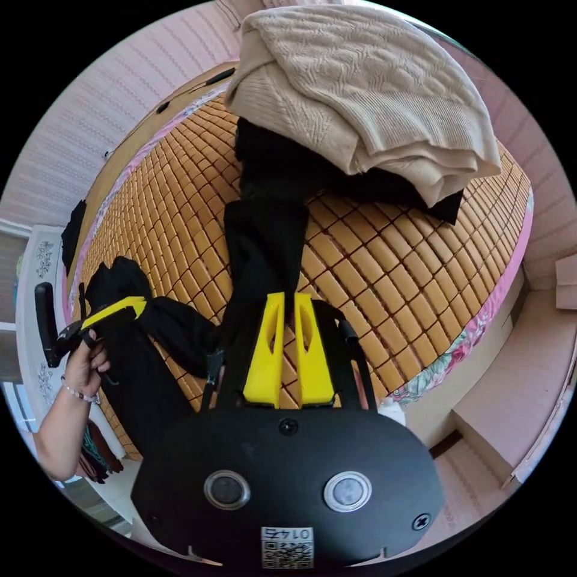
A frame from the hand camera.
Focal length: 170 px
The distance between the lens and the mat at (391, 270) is 14.6cm.
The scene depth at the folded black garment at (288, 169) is 13.9cm.
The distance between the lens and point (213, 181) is 20.1cm.
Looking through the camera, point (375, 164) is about 9.6cm away.
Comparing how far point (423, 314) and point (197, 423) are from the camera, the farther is point (423, 314).
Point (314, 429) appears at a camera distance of 4.2cm.
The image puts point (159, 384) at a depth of 19.4cm.
